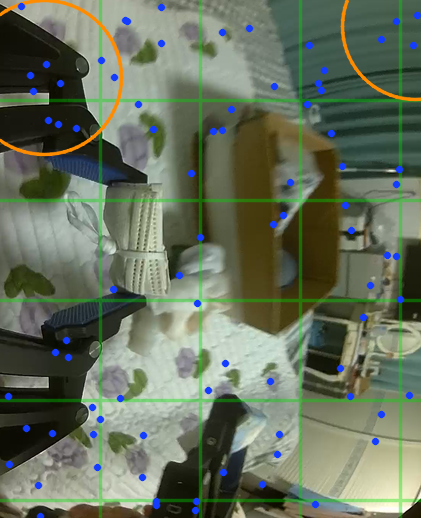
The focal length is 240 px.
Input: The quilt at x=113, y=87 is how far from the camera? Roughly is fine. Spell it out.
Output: Seventeen centimetres
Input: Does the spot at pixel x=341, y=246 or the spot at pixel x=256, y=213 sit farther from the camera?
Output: The spot at pixel x=341, y=246
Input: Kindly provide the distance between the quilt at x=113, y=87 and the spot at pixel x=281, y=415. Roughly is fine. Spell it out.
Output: Fifty-eight centimetres
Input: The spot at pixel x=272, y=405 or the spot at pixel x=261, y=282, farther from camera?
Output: The spot at pixel x=272, y=405
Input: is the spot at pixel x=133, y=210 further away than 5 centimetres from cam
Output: Yes
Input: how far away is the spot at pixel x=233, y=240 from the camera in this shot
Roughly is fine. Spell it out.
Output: Twenty-three centimetres
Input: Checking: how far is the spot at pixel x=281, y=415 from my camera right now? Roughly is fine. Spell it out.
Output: Thirty-eight centimetres
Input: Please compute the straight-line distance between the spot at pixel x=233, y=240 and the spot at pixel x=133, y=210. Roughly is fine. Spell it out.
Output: Fourteen centimetres
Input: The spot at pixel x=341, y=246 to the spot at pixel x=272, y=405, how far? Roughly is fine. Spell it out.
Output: One hundred fifty centimetres
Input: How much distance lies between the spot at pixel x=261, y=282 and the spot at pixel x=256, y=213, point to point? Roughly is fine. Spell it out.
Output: Six centimetres
